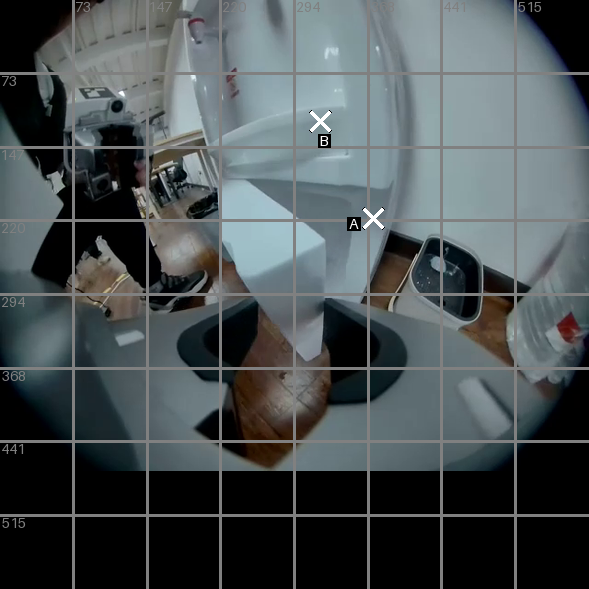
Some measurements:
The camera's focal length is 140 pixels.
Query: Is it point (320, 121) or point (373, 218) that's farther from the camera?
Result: point (373, 218)
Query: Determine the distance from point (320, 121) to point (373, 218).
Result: 10.5 cm
